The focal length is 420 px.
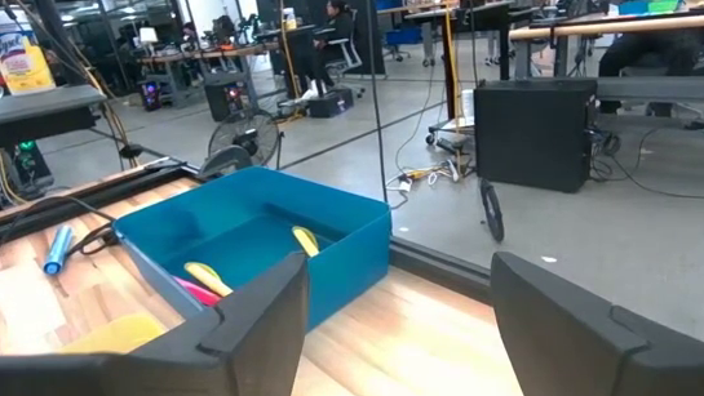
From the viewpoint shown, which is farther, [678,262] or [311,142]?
[311,142]

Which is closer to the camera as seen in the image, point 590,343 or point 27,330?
point 590,343

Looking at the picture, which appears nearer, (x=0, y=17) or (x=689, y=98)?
(x=0, y=17)

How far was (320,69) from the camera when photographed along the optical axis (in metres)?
5.097

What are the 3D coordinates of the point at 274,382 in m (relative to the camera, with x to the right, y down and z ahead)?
(-0.014, 0.033, 0.076)

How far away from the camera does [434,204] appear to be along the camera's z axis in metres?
2.442

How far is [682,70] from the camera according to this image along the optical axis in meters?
2.025

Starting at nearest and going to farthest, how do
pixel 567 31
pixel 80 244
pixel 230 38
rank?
pixel 80 244
pixel 567 31
pixel 230 38

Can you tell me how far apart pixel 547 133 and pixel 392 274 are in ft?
6.901

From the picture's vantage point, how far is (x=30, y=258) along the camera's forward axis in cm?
55.8

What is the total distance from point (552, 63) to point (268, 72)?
436.6cm

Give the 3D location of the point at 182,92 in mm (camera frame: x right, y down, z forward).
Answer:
(-2400, -1506, 6010)

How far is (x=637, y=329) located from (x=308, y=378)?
274 millimetres

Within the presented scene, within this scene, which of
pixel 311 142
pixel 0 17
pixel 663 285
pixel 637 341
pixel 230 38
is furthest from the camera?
pixel 230 38

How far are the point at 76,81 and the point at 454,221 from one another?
1744mm

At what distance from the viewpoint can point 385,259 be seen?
39.4 cm

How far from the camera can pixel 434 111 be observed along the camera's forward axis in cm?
427.7

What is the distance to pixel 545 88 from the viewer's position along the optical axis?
215.8 cm

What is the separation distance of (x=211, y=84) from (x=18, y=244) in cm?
516.2

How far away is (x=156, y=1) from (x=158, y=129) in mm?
1624

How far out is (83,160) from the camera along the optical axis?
4.170 metres

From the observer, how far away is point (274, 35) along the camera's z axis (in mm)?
4856

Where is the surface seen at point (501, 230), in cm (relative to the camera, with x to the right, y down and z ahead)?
(72.3, 15.5, 200.1)
